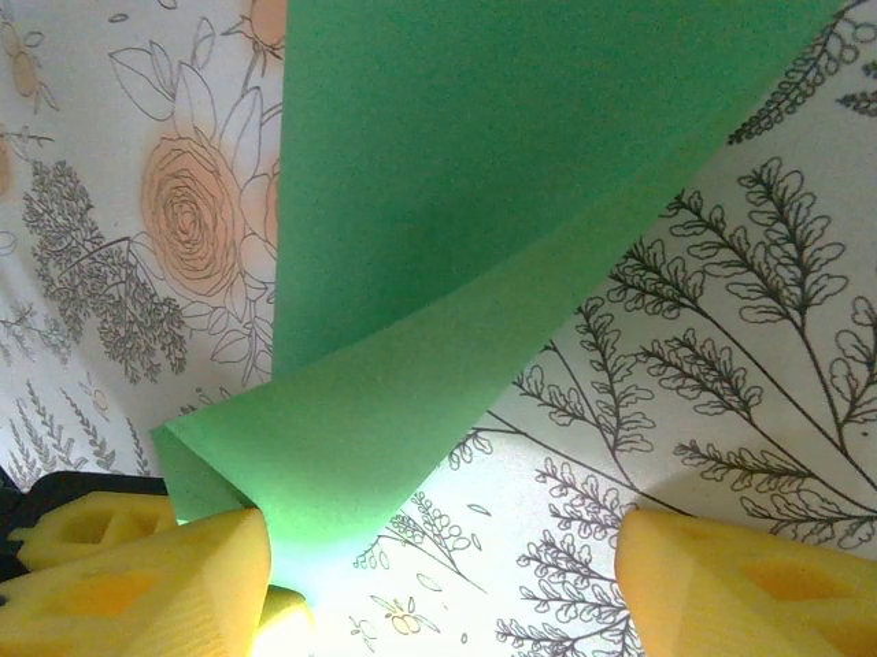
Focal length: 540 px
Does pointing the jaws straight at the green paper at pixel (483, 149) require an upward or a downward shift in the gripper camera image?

Up.

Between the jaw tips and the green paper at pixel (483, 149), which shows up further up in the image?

The green paper at pixel (483, 149).

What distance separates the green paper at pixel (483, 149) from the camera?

Approximately 86 millimetres.

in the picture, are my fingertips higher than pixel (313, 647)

Yes.

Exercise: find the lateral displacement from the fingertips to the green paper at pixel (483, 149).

Right by 5 millimetres.

